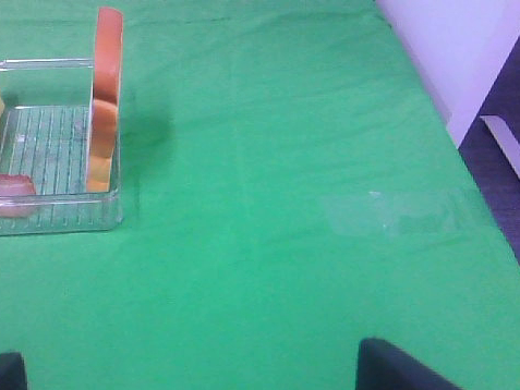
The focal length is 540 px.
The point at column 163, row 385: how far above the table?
Its height is 0.0 centimeters.
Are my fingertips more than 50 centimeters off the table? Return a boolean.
False.
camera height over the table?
The camera is at 35.0 centimeters.
